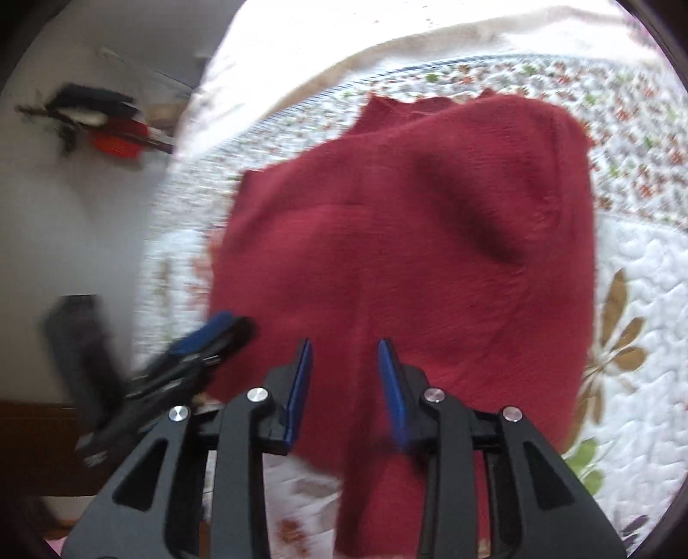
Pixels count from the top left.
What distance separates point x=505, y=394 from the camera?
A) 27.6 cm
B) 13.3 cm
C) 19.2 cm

B

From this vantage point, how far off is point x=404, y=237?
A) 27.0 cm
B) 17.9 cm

B

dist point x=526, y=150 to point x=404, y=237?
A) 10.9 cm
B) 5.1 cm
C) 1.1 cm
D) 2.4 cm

A

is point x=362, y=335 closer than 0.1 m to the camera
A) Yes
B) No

B

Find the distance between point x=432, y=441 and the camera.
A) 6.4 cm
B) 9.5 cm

A

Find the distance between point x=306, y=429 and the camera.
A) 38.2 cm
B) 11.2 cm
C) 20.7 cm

C

